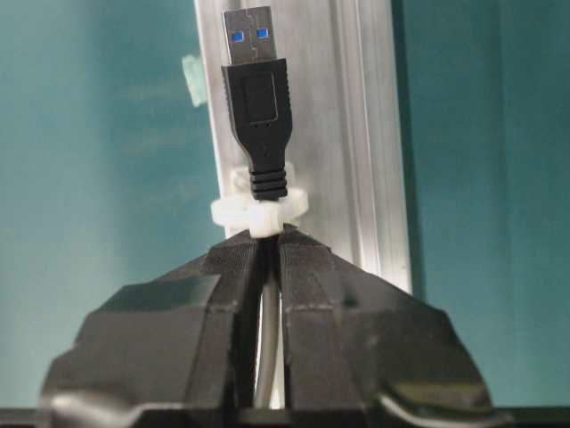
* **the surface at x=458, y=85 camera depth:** 21 cm
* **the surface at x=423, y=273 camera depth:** 22 cm
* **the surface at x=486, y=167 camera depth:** 21 cm
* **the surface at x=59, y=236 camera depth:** 22 cm
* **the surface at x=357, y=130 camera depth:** 19 cm
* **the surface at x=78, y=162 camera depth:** 21 cm
